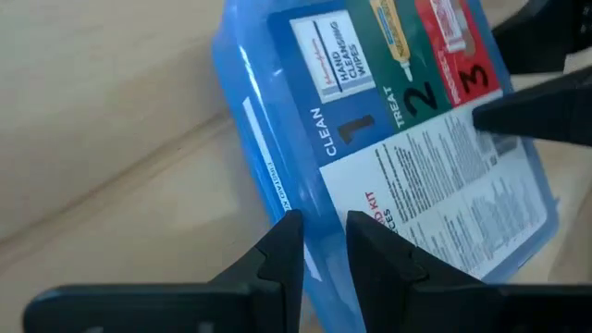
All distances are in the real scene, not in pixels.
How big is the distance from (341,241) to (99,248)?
0.262 ft

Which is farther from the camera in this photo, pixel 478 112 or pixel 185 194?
pixel 478 112

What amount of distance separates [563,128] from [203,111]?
0.138m

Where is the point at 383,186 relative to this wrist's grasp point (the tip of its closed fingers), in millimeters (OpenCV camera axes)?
(21, -13, 1)

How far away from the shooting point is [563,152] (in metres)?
0.212

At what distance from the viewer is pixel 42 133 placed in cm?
9.5

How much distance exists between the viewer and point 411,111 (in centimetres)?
12.1

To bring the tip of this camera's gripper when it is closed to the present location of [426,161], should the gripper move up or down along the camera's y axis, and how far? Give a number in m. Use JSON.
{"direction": "up", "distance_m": 0.022}

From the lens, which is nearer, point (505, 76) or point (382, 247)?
point (382, 247)

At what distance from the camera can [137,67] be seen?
10.9cm

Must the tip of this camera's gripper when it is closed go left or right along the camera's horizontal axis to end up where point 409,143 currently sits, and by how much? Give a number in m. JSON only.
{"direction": "right", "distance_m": 0.034}

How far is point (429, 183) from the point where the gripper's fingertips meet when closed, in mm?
46

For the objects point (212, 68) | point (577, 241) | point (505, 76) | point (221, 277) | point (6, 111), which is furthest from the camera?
point (577, 241)

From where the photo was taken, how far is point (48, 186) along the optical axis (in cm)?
9.4

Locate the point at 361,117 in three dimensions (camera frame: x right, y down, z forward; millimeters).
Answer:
(23, -19, 111)

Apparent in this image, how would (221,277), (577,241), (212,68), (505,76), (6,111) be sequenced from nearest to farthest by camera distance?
1. (221,277)
2. (6,111)
3. (212,68)
4. (505,76)
5. (577,241)

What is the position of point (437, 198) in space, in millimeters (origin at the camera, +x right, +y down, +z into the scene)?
(56, 12, 121)

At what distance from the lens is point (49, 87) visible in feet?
0.321

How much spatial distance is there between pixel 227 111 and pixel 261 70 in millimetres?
29

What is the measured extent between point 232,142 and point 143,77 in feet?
0.131

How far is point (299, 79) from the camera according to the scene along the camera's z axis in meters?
0.102

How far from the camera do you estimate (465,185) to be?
12.8cm

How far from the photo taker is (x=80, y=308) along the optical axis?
0.036 meters

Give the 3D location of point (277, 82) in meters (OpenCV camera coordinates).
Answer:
(-0.007, -0.029, 0.100)

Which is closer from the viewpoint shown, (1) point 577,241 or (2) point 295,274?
(2) point 295,274

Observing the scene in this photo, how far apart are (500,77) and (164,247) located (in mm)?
167

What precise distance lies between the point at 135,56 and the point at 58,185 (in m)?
0.052
